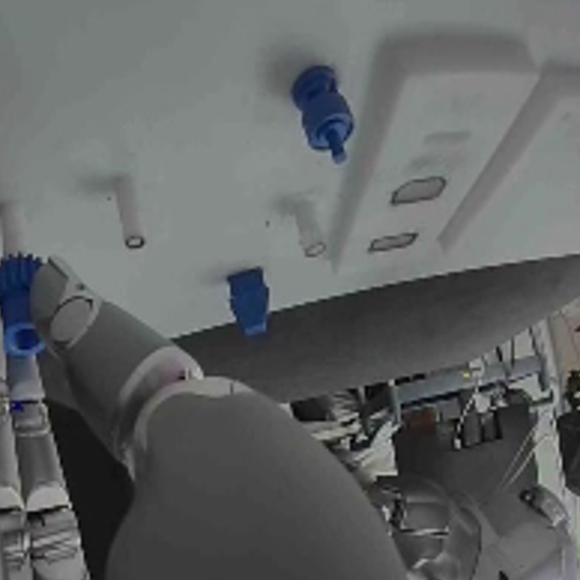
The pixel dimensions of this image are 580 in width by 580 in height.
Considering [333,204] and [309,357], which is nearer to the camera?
[333,204]

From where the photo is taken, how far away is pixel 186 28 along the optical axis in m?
0.096

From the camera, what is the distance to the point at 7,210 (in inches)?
4.53

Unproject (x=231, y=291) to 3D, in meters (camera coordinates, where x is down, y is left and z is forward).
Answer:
(0.000, 0.030, 0.217)

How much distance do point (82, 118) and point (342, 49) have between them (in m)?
0.074

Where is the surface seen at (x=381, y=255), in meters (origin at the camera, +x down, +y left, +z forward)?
(-0.016, -0.049, 0.226)

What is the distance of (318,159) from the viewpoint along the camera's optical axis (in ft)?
0.521

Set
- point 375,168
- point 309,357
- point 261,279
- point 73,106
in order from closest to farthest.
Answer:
point 73,106 < point 375,168 < point 261,279 < point 309,357

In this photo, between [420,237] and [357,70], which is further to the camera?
[420,237]

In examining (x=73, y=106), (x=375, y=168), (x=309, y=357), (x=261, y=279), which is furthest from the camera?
(x=309, y=357)

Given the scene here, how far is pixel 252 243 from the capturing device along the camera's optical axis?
19.7 centimetres

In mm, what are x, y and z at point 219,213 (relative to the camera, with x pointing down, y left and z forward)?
(-25, 27, 169)

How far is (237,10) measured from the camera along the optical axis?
0.097m

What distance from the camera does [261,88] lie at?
4.78 inches

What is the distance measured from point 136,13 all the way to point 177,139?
0.042 meters

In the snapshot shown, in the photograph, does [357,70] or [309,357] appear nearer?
[357,70]

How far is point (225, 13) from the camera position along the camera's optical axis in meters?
0.097

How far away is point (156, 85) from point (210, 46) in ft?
0.055

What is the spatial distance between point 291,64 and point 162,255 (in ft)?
0.312

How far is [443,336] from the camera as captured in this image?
0.480 metres

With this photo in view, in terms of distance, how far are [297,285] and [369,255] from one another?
0.162ft

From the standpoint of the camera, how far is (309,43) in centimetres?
11.3

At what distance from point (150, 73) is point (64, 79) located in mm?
22
